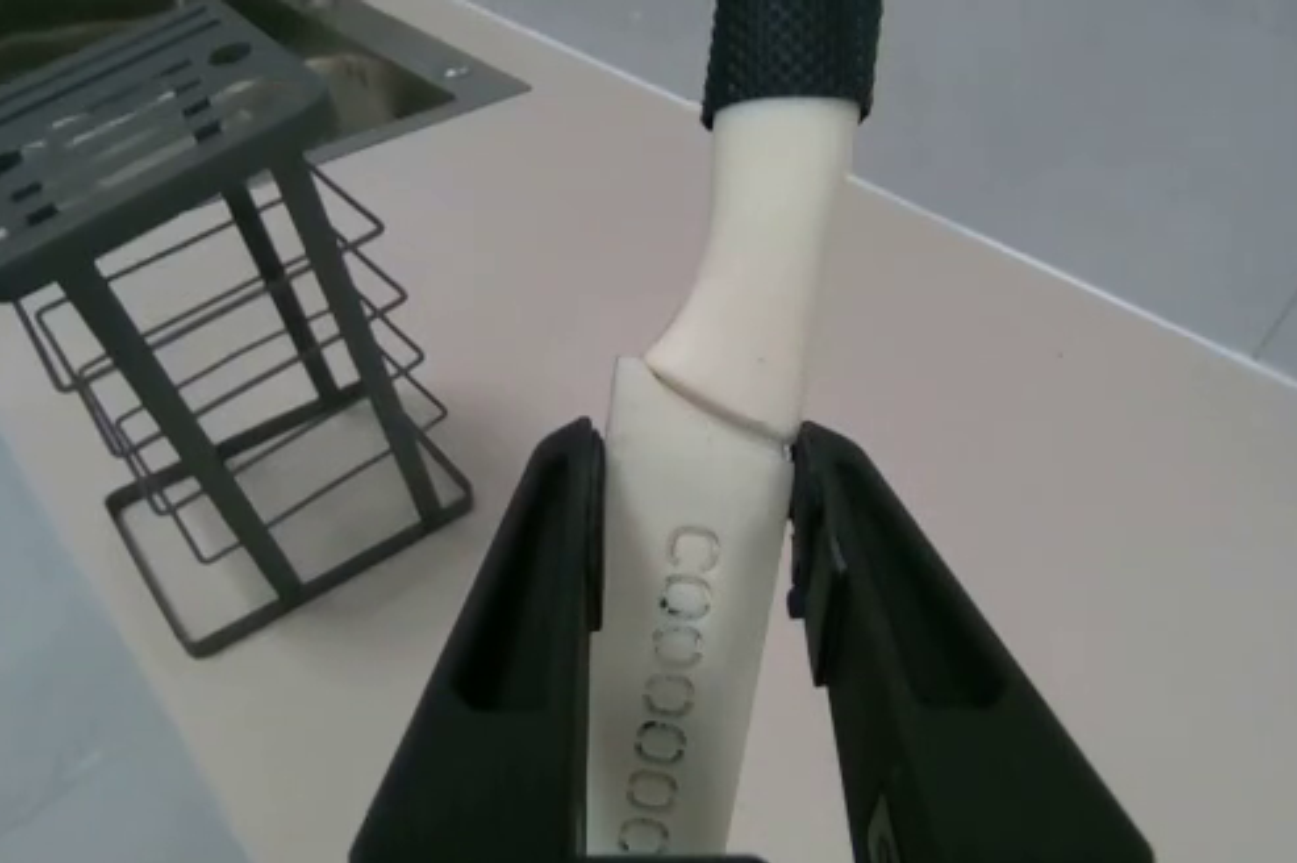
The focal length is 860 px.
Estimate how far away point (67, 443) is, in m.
0.45
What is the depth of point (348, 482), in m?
0.42
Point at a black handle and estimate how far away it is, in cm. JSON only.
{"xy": [790, 43], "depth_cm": 10.3}
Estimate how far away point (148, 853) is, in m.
1.03
